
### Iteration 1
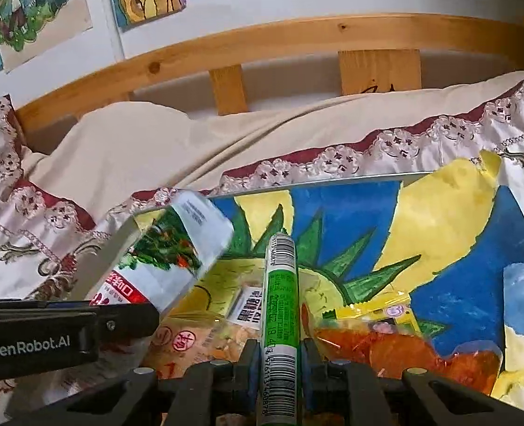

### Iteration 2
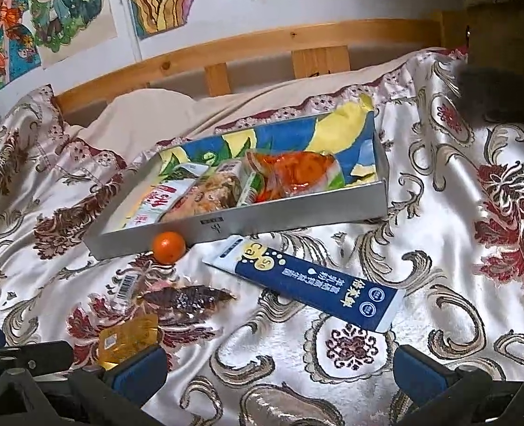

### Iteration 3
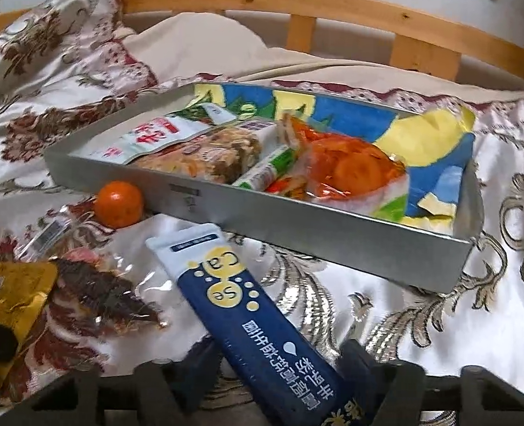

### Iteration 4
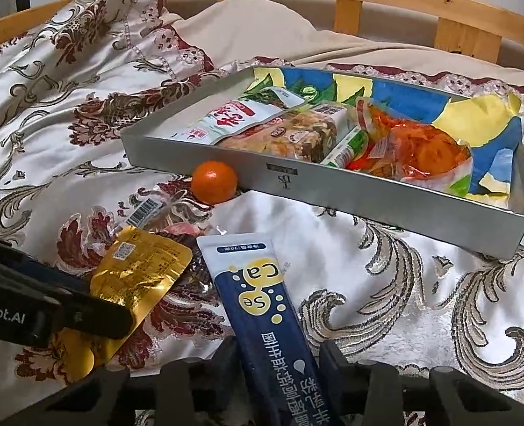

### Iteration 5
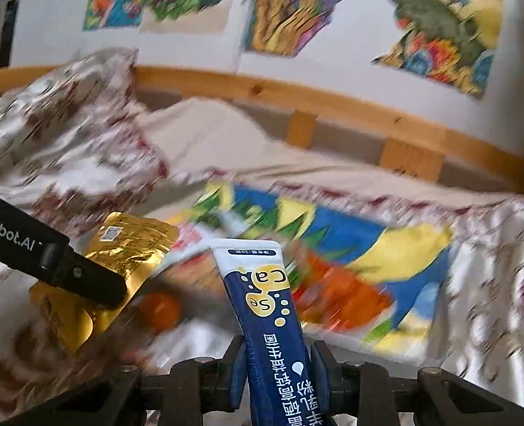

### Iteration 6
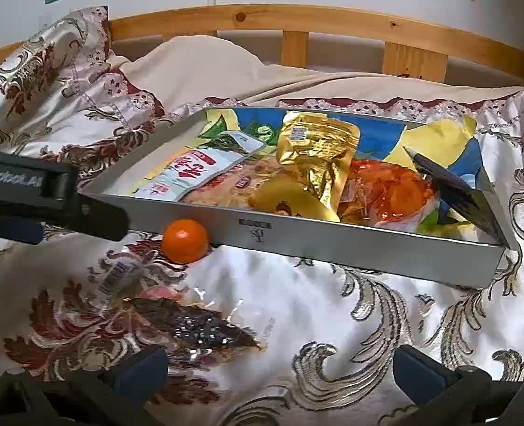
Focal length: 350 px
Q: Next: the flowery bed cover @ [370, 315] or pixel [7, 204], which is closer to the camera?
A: pixel [7, 204]
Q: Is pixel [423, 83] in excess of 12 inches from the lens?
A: yes
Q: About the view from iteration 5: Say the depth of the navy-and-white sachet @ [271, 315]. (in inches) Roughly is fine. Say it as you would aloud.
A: six inches
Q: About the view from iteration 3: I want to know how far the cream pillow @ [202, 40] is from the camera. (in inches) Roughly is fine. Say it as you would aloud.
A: twenty-two inches
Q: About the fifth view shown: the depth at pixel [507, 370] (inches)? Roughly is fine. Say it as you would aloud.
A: eight inches
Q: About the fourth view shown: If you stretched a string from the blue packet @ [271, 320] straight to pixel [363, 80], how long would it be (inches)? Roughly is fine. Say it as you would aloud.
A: fourteen inches
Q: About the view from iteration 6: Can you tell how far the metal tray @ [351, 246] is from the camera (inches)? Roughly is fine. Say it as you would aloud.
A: nine inches
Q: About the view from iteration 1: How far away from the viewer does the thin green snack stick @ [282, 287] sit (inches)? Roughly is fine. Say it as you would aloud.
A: six inches
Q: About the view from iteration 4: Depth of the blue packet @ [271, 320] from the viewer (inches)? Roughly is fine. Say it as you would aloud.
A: six inches
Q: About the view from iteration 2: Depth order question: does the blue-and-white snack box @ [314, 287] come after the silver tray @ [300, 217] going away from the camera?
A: no
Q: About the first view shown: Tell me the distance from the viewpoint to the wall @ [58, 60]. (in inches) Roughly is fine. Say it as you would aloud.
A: twenty-two inches
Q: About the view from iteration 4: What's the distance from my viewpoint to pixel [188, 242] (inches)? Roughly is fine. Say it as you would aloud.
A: nine inches
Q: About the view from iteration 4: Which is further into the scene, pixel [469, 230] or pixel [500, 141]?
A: pixel [500, 141]
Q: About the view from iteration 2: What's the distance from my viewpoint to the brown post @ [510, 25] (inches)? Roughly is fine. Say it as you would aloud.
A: ten inches
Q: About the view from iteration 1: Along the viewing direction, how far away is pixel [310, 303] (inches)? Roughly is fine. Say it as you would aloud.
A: nine inches
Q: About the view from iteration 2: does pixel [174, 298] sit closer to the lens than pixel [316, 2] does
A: yes
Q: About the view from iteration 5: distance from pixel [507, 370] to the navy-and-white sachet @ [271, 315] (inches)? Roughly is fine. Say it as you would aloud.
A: nine inches
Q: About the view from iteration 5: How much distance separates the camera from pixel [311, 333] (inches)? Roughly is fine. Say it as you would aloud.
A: nine inches
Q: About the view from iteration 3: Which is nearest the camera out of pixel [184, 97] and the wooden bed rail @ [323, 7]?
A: pixel [184, 97]
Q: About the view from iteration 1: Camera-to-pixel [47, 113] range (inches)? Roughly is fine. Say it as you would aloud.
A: twenty-two inches
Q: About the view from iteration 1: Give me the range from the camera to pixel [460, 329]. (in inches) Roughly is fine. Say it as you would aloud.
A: seven inches
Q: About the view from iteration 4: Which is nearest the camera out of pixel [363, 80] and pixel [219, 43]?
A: pixel [363, 80]
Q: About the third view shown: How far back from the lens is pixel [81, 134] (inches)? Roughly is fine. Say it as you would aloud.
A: thirteen inches
